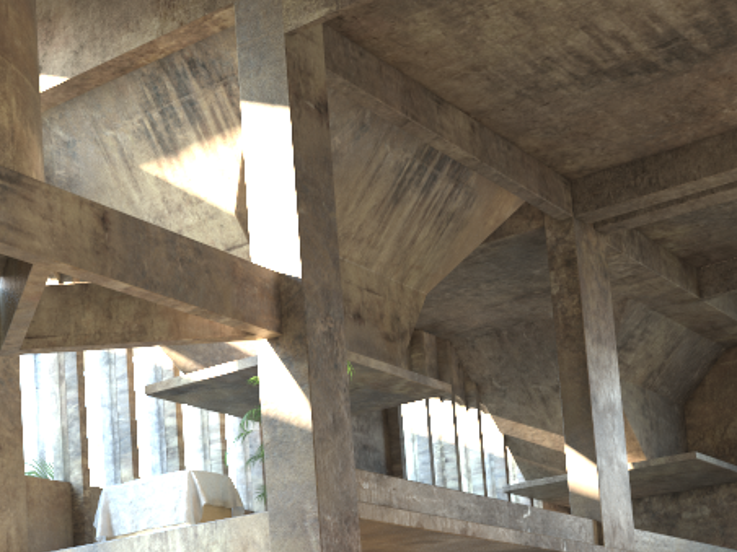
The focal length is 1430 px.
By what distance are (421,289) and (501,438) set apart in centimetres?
796

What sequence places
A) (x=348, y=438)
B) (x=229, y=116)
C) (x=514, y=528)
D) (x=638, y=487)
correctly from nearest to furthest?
1. (x=348, y=438)
2. (x=229, y=116)
3. (x=514, y=528)
4. (x=638, y=487)

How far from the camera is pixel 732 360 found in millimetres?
29213

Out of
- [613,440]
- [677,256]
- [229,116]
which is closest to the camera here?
[229,116]

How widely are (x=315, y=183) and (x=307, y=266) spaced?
0.98 m

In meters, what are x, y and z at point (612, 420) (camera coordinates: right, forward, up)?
(3.49, 21.09, -2.09)

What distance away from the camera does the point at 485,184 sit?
2066cm

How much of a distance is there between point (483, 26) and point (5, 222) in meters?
7.19

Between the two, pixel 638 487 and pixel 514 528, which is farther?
pixel 638 487

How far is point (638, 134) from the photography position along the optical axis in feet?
66.6

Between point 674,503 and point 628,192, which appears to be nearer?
point 628,192

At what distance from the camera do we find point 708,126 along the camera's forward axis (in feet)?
66.6

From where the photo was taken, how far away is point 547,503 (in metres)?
29.4

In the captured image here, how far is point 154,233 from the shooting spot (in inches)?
518

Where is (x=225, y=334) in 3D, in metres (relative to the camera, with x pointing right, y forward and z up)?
(-1.41, 14.44, -0.57)

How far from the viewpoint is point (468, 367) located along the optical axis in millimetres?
27243

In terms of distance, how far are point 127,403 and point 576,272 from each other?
22.1 feet

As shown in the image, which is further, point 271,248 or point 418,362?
point 418,362

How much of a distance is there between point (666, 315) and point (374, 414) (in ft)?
19.1

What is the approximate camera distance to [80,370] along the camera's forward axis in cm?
1810

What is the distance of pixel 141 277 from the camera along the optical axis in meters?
12.8

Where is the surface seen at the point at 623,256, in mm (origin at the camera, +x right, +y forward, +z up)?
(3916, 23313, 236)

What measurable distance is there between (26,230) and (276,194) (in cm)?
376
